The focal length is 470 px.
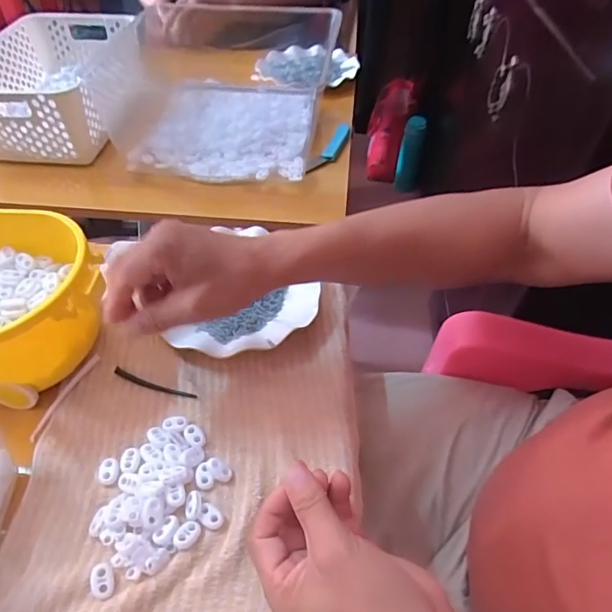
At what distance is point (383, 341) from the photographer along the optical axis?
113.9cm

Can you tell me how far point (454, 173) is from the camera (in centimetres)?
161.0

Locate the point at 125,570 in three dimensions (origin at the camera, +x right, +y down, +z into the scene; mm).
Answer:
(-128, 188, 318)

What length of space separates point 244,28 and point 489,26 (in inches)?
21.73

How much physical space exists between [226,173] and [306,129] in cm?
16.7

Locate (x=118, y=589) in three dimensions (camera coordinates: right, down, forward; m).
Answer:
(-0.130, 0.197, 0.310)

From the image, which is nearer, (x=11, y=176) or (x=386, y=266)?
(x=386, y=266)

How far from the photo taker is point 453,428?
456 mm

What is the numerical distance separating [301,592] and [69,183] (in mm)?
607

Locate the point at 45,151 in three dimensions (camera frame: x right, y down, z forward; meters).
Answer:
(-0.375, -0.221, 0.677)

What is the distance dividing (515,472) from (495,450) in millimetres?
101

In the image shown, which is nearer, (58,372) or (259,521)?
(259,521)

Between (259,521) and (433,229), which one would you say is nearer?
(259,521)

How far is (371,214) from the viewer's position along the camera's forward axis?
0.40 meters

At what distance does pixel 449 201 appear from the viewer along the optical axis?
0.42 metres

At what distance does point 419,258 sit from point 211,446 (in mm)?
237

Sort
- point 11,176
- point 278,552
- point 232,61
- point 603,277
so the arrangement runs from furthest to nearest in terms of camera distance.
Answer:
point 232,61
point 11,176
point 603,277
point 278,552

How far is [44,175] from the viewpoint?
2.226ft

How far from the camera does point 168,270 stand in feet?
1.12

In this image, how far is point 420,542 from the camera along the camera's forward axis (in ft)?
1.42

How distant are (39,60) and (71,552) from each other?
83.1 cm

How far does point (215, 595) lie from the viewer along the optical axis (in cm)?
31.1

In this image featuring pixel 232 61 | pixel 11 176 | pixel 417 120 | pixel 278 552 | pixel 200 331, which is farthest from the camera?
pixel 417 120
